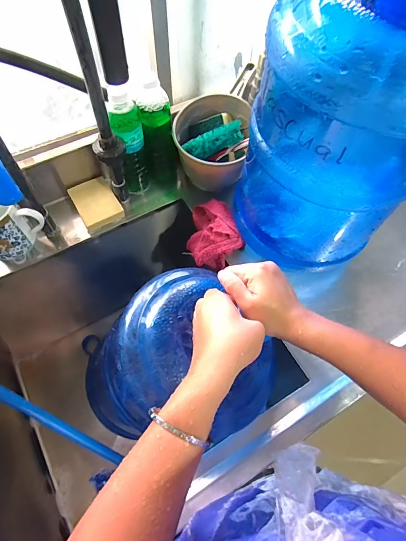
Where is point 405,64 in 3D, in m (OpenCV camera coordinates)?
(0.175, -0.178, 0.286)

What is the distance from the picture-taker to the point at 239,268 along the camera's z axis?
15.36 inches

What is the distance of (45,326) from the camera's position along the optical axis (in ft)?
3.035

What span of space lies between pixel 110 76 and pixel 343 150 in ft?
0.799

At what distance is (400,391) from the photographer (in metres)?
0.320

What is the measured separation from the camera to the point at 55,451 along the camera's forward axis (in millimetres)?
769

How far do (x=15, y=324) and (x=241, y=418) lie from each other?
2.192 ft

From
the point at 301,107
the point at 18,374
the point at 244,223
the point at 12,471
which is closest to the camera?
the point at 301,107

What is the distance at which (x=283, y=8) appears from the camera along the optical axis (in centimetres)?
34.8

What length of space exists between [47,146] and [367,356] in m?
0.725

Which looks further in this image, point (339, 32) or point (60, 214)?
point (60, 214)

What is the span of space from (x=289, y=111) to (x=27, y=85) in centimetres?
52.7

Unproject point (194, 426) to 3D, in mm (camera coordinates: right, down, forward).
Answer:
(-7, 127, 271)

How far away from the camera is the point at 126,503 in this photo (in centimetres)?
24.7

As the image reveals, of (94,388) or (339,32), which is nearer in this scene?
(339,32)

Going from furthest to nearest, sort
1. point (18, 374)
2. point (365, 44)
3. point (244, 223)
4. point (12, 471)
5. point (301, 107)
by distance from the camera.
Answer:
point (18, 374), point (12, 471), point (244, 223), point (301, 107), point (365, 44)

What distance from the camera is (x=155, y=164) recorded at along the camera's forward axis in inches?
25.99

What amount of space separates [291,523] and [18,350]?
84.0cm

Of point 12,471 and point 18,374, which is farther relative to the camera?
point 18,374

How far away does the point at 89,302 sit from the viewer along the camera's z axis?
0.954 meters

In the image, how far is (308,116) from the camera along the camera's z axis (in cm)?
34.9

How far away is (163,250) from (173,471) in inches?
28.63

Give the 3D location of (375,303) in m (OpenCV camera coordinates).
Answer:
(0.313, 0.060, 0.603)
